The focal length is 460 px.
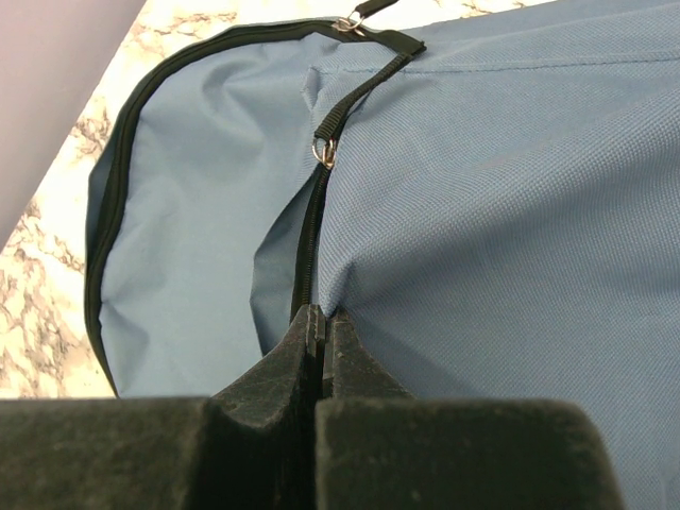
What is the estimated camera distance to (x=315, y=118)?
0.204 meters

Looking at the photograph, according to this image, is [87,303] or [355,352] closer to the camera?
[355,352]

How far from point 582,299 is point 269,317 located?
143 millimetres

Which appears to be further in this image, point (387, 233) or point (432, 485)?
point (387, 233)

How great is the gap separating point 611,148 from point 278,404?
0.136 metres

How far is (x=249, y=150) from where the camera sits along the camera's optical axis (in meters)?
0.283

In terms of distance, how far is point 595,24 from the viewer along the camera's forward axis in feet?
0.576

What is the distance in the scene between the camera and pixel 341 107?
0.615ft

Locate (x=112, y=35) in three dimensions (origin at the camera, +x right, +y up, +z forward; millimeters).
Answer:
(-295, 284, 596)

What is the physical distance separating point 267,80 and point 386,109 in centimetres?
10.9

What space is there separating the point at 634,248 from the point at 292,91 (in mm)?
181

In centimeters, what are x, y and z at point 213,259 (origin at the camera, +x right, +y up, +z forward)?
(-8.4, -0.3, 30.6)

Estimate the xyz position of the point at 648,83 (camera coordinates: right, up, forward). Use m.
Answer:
(0.110, 0.061, 0.162)

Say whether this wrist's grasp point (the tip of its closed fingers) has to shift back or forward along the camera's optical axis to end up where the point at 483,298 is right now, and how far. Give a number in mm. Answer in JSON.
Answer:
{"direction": "forward", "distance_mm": 25}

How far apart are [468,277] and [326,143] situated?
7.7 cm

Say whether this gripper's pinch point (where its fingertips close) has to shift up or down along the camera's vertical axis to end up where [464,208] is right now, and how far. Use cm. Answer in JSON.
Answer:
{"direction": "up", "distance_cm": 3.5}

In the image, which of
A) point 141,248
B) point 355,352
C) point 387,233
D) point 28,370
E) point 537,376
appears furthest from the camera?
point 28,370

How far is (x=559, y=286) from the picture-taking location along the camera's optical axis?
17.4cm

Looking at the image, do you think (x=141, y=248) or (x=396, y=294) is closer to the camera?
(x=396, y=294)

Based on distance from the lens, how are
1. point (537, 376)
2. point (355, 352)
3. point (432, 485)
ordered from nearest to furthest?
point (432, 485)
point (355, 352)
point (537, 376)

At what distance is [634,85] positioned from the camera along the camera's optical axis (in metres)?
0.163

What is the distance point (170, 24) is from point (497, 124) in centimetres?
48.5

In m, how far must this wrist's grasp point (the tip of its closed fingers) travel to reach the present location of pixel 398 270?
0.028

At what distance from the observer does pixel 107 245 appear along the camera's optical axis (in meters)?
0.325

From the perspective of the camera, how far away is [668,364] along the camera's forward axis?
6.76 inches

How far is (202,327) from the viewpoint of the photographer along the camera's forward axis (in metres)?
0.308

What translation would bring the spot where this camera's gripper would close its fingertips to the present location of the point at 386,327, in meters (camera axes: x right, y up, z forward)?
(0.021, -0.007, 0.021)
